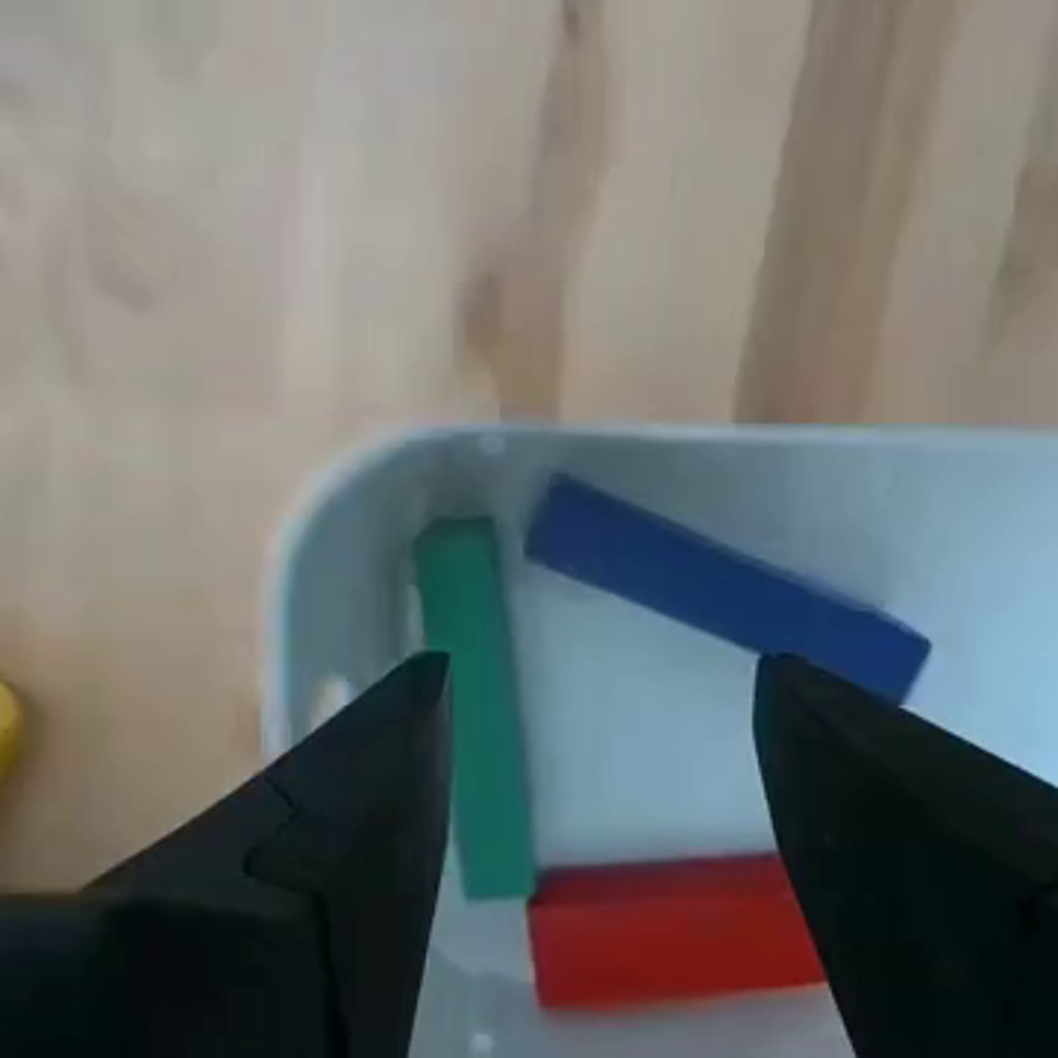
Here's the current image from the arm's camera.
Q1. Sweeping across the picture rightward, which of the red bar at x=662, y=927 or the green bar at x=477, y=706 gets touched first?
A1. The green bar.

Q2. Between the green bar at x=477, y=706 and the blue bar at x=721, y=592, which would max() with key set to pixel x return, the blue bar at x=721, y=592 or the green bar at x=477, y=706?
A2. The blue bar.

